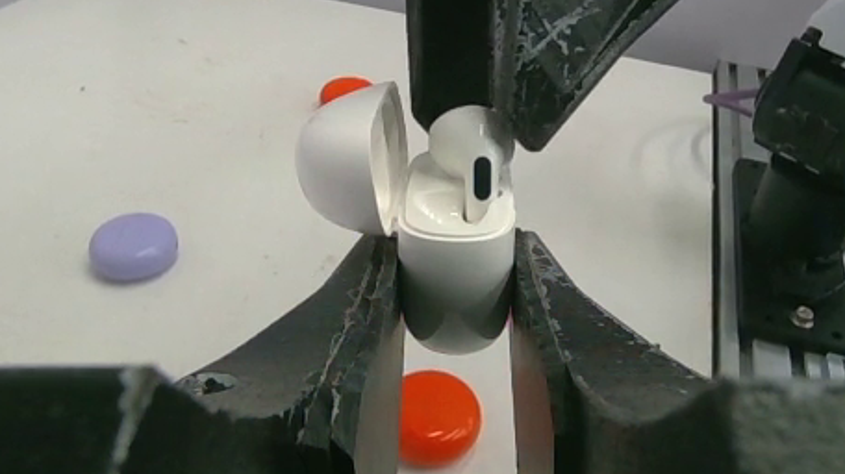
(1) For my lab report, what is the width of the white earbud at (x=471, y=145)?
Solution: approx. 0.5 inches
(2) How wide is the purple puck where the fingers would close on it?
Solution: approx. 1.9 inches
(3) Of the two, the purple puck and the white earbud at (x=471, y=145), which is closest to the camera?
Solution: the white earbud
